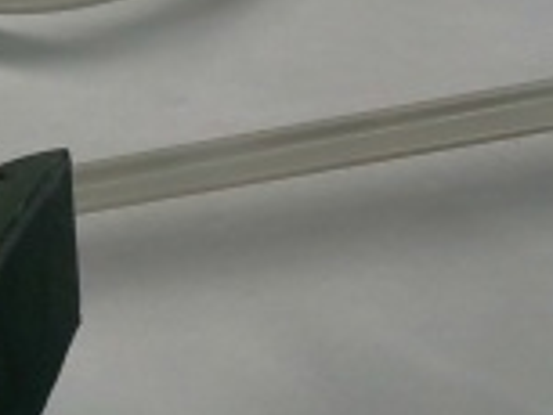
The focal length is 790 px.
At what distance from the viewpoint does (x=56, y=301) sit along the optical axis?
3.51 inches

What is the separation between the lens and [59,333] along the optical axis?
90 mm

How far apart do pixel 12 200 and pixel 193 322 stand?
8.7 centimetres

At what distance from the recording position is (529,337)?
16.0 centimetres

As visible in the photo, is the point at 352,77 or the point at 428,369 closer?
the point at 428,369

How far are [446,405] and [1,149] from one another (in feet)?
0.382

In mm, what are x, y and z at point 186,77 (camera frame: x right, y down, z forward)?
(-22, -32, 190)

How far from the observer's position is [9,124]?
0.621ft

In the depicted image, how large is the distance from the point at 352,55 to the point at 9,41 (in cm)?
8.8

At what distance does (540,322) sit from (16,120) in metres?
0.128

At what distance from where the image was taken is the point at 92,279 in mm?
173

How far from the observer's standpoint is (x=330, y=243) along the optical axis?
0.171 metres

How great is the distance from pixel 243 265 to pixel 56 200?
3.29 inches

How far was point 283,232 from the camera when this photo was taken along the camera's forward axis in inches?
6.81

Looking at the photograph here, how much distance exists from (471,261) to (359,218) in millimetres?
25

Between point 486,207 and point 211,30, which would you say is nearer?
point 486,207

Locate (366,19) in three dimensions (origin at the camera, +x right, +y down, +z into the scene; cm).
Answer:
(2.2, -4.6, 19.1)

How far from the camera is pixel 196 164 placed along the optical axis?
0.528 ft

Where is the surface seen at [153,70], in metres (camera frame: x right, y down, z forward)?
(-0.030, -0.034, 0.191)

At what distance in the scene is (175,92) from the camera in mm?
188

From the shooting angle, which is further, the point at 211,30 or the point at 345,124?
the point at 211,30
